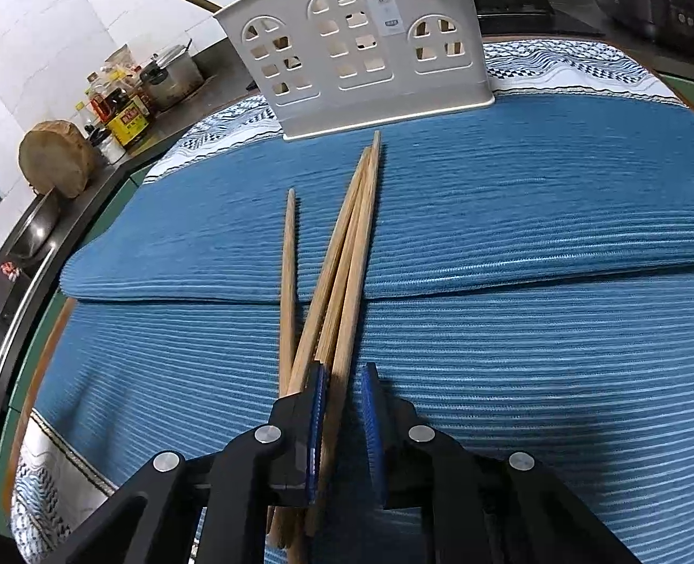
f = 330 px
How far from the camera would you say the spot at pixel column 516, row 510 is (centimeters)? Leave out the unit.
5.1
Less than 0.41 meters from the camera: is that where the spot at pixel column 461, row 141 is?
Yes.
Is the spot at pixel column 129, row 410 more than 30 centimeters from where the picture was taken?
No.
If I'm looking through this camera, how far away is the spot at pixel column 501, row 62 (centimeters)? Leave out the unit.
26.2
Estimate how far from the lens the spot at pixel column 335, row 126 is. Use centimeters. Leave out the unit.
26.0
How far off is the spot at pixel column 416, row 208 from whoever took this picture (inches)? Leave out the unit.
6.9
